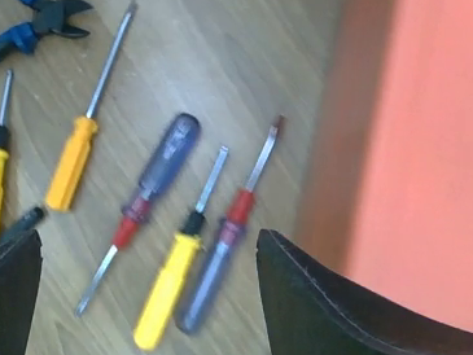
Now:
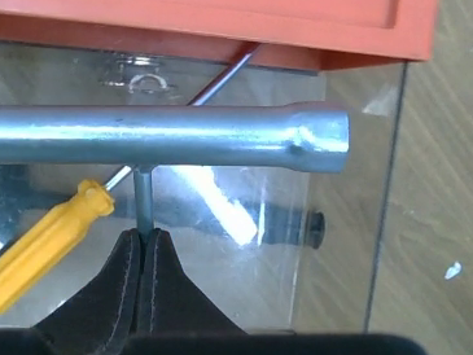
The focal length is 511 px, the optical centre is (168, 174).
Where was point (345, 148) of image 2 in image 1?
out of view
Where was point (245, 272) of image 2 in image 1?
out of view
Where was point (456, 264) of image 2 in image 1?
out of view
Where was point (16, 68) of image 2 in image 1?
hidden
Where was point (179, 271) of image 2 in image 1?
on the gripper
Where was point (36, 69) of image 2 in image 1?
hidden
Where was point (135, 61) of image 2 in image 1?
hidden
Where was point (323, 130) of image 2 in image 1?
out of view
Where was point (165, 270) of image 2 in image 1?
on the gripper
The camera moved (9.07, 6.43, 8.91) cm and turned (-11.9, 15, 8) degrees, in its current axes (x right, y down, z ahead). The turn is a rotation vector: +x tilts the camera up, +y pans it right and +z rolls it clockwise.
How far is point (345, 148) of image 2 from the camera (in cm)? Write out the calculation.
In image 1: out of view, so can't triangulate
Depth by eye: about 12.2 cm
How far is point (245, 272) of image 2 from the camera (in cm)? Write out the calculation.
In image 1: out of view, so can't triangulate
Depth by eye: about 31.9 cm
